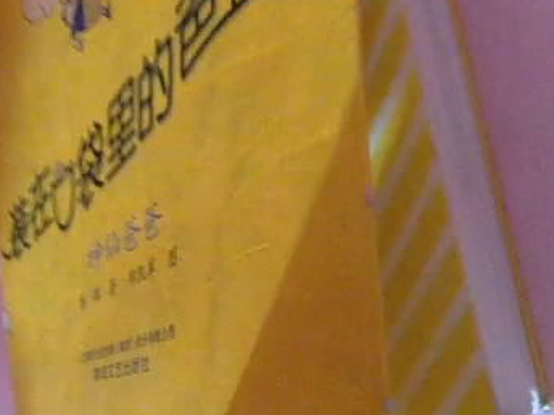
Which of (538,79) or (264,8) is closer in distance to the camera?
(264,8)

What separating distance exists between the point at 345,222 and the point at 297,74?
2.1cm

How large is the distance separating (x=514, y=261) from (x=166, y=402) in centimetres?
6.7

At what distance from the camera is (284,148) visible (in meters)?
0.084

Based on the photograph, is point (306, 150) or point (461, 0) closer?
point (306, 150)

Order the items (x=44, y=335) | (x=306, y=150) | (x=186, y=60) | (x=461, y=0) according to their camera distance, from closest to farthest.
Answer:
1. (x=306, y=150)
2. (x=186, y=60)
3. (x=461, y=0)
4. (x=44, y=335)

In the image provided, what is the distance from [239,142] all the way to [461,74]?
0.050 metres

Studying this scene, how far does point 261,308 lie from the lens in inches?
3.38

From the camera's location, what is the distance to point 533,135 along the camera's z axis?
11.7 centimetres

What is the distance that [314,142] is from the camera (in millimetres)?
80

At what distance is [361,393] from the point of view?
0.242 ft

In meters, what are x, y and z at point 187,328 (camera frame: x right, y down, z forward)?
(-0.014, 0.019, 0.099)

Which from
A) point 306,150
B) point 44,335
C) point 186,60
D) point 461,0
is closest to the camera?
point 306,150

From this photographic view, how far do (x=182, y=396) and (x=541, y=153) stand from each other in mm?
76

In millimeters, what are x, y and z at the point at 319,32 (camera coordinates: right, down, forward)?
(5, -21, 81)

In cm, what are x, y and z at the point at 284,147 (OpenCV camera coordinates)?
(0.1, -0.8, 8.4)

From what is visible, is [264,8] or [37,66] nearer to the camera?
[264,8]

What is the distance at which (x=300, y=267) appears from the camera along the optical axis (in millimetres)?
81

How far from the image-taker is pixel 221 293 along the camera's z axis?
93mm

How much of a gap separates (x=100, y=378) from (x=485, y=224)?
79 mm

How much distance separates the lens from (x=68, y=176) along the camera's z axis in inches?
5.30

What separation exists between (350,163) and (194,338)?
0.040m

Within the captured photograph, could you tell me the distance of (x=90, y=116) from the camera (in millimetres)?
127
